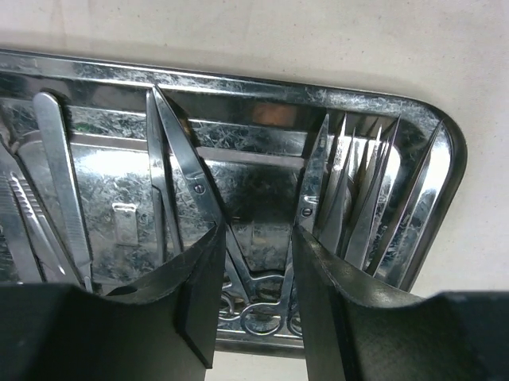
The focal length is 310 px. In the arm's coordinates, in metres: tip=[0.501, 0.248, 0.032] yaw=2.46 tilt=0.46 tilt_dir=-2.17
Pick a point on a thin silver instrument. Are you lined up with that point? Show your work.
Thin silver instrument: pixel (46, 107)
Where the gripper would land: (258, 224)
Error right in the picture ≈ -0.091 m
Error up in the picture ≈ 0.057 m
Picture right, in the arm's axes = (cos(yaw), sin(yaw)) = (cos(2.46), sin(2.46)) = (-0.777, 0.630)
Picture up, in the arm's axes = (-sin(yaw), cos(yaw)) = (-0.630, -0.777)
Move = error right · picture right + error up · picture up = -0.091 · (-0.777, 0.630) + 0.057 · (-0.630, -0.777) = (0.035, -0.102) m
New position = tip + move = (0.501, 0.248) + (0.035, -0.102) = (0.536, 0.146) m
Length of the move = √(0.035² + (-0.102)²) = 0.108 m
Lined up (within 0.02 m)? 0.108 ≥ 0.02, so no
